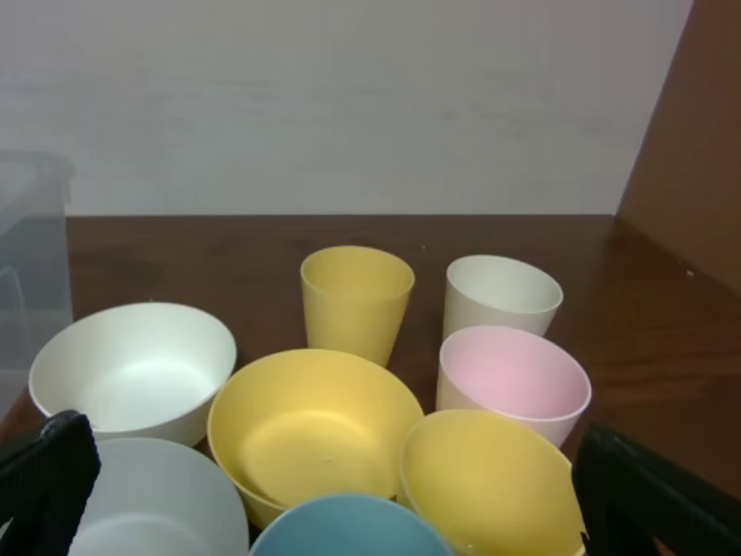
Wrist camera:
> Is the pink cup near x=511, y=376 at a distance of less than 180 millimetres from the tips of the gripper fingers?
no
> Give the horizontal offset in the image from the fingertips to the white bowl near x=135, y=368. [millimeters]
left: 139
> Fingertips to the light blue cup near x=343, y=524, what's the distance? [millimeters] Just the number.
117
> The yellow bowl near x=312, y=416 on the left side of the tool?
yes
> Could you estimate how far the yellow bowl near x=312, y=416 is from the camera? [millimeters] Just the number.
334
> How far in front of the end effector tip, along its axis, is the white bowl near x=135, y=368? [millimeters] Just the number.
224
